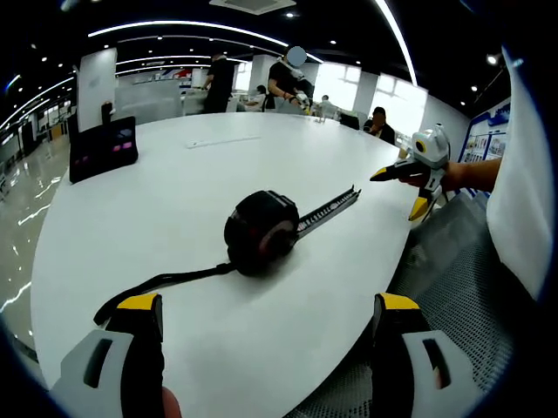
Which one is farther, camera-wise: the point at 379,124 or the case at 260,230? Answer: point at 379,124
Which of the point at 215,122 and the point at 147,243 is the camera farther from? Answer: point at 215,122
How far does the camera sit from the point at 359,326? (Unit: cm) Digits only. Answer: 17.0
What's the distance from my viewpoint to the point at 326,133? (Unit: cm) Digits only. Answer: 101.8
